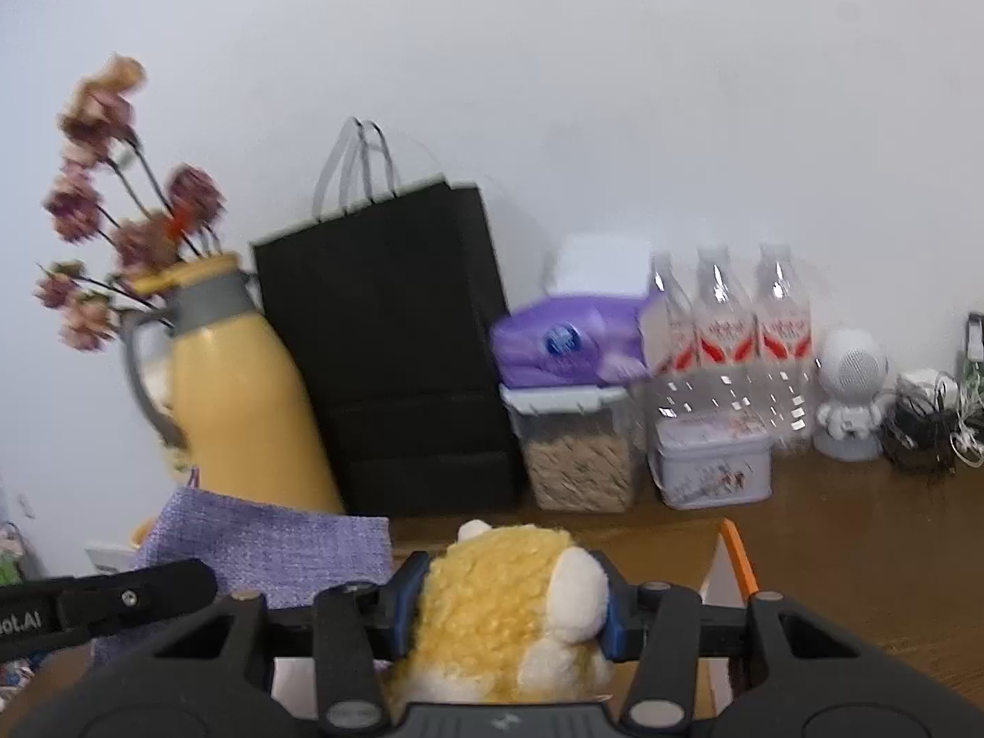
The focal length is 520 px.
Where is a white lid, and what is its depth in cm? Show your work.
Position in the image: (577, 399)
Endpoints: (503, 400), (621, 399)
Size in the image = √((621 - 503)² + (400 - 399)²) = 118 px
Physical size ≈ 10.5 cm
Distance = focal length × physical size / size in the image = 520 × 10.5 / 118 = 46.3 cm
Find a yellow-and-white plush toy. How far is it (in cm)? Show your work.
Position in the image: (512, 608)
Endpoints: (418, 616), (606, 605)
Size in the image = √((606 - 418)² + (616 - 605)²) = 188 px
Physical size ≈ 3.8 cm
Distance = focal length × physical size / size in the image = 520 × 3.8 / 188 = 10.5 cm
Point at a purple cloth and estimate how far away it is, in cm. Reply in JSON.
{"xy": [281, 552], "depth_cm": 19.3}
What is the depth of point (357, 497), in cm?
56.7
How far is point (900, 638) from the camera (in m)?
0.24
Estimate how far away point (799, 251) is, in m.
0.46
